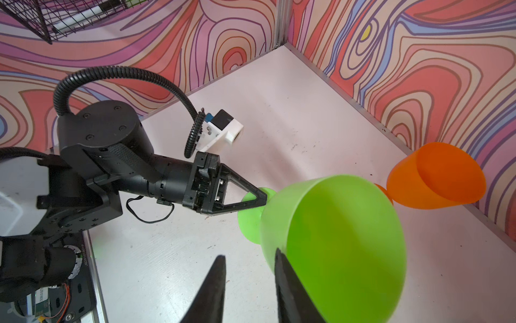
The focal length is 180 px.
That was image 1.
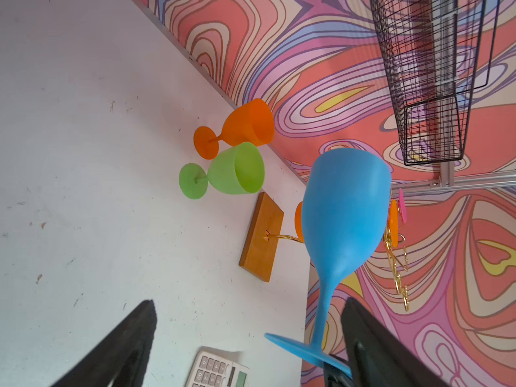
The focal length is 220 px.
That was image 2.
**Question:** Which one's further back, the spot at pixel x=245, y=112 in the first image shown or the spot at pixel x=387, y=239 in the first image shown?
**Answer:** the spot at pixel x=245, y=112 in the first image shown

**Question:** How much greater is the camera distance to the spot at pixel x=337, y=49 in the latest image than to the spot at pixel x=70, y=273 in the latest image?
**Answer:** 0.187 meters

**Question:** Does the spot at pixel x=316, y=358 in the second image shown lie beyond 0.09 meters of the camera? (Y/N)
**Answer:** Y

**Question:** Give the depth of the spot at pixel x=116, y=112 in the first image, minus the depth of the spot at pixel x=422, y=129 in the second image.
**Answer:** -0.443 meters

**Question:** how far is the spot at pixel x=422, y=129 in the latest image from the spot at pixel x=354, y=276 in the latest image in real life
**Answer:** 0.505 meters

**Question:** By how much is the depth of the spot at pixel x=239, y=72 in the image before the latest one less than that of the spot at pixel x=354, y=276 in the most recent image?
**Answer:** 0.258 meters

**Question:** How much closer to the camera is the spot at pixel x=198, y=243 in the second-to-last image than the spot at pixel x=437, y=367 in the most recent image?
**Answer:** 0.242 meters

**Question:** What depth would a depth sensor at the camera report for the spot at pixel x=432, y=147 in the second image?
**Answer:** 0.671 meters

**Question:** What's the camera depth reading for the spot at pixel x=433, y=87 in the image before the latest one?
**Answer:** 0.368 meters

